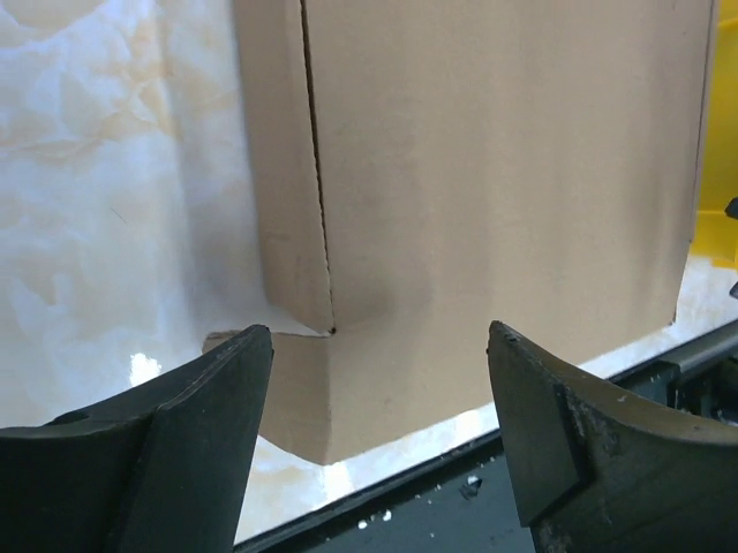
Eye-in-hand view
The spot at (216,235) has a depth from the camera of 19.3 centimeters.
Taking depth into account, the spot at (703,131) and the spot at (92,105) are 32.0 centimeters apart.
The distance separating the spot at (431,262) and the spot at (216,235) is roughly 9.2 centimeters.
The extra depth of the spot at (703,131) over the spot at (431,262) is 9.2 centimeters.
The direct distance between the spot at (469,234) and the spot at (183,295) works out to 12.2 centimeters.
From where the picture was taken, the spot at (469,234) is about 18.5 centimeters away.
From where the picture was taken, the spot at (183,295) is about 19.0 centimeters away.
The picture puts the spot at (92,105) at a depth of 16.3 centimeters.
